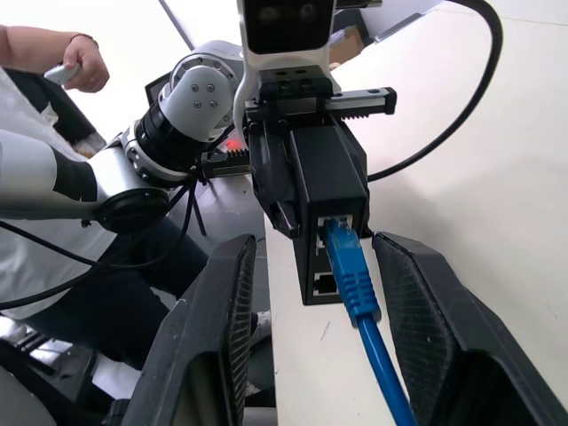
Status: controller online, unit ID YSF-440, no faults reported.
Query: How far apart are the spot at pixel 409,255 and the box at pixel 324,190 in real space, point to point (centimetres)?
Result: 4.2 cm.
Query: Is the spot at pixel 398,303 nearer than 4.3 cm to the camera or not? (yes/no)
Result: No.
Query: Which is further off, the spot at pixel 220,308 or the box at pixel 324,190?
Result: The box at pixel 324,190.
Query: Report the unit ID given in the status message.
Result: The unit ID is YSF-440.
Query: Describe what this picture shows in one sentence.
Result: A robot arm's gripper holds a small black box with a blue cable plugged into it, above a white table, while another gripper's dark jaws are in the foreground and a person sits nearby.
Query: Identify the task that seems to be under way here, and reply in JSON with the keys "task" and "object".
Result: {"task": "plugging in or unplugging a network cable", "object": "blue Ethernet cable"}
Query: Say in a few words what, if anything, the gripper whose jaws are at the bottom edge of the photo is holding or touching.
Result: Nothing clearly; a blue cable runs between its open jaws.
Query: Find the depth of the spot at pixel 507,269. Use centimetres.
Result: 21.7 cm.
